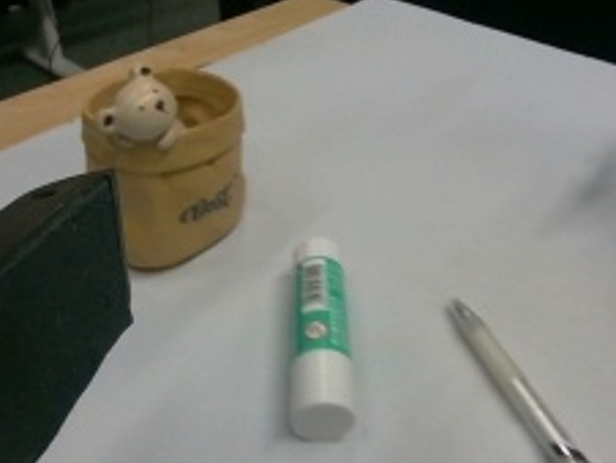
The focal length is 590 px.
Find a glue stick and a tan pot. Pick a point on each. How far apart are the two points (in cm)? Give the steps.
Glue stick: pixel (322, 398), depth ≈ 22.3 cm
Tan pot: pixel (181, 183), depth ≈ 28.1 cm
Offset in the image plane ≈ 10.7 cm
Depth offset = 28.1 - 22.3 = 5.8 cm
Distance = √(offset in the image plane² + depth offset²) = √(10.7² + 5.8²) = 12.2 cm
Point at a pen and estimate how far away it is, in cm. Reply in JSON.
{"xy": [554, 439], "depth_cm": 23.7}
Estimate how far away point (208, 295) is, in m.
0.290
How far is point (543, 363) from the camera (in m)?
0.273
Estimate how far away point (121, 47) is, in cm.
192.2
